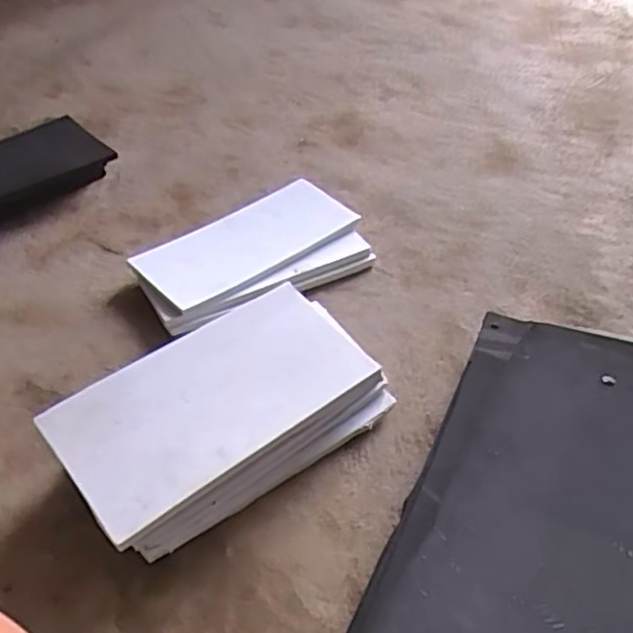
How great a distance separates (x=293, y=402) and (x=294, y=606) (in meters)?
0.17

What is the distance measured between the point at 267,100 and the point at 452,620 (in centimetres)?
91.9

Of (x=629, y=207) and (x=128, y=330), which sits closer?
(x=128, y=330)

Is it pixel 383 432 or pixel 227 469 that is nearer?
pixel 227 469

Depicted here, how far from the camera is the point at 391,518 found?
1.946 feet

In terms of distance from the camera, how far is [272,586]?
0.55 meters

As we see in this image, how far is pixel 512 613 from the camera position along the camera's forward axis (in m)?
0.47

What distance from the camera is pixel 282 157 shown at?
102.1cm

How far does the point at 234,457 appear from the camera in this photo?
544mm

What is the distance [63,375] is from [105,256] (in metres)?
0.20

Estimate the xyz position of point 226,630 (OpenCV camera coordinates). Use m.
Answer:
(-0.074, 0.259, 0.526)

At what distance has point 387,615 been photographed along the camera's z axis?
0.47 metres

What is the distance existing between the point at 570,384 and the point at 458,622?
0.864ft

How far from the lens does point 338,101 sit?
44.77 inches

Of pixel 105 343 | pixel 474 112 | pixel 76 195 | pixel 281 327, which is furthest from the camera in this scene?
pixel 474 112

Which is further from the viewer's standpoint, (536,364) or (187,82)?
(187,82)

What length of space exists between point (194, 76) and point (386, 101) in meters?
0.35

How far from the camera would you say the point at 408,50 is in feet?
4.37

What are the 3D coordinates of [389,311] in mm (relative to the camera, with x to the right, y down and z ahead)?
(90, -6, 783)

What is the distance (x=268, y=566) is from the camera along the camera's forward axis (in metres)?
0.56

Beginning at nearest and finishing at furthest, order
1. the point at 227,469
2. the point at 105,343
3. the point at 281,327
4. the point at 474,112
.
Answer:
1. the point at 227,469
2. the point at 281,327
3. the point at 105,343
4. the point at 474,112

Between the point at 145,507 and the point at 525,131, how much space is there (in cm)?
89.3

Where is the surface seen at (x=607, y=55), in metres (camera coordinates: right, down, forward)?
(0.620, -0.554, 1.359)
